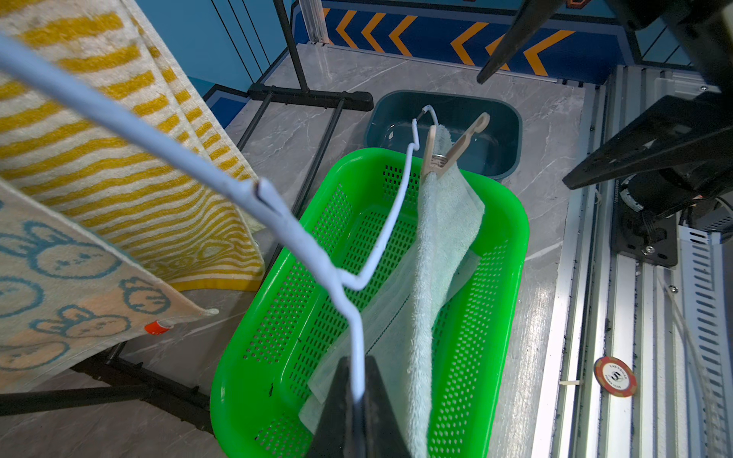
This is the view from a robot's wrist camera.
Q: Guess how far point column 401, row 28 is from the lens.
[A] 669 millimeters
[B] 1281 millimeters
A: A
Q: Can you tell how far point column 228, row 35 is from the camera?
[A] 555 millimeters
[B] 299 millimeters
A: A
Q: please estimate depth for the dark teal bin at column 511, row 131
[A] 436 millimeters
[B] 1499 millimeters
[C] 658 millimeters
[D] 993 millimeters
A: A
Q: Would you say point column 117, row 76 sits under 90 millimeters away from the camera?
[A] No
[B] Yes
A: A
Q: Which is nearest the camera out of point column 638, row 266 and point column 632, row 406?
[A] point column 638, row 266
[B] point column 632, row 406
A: B
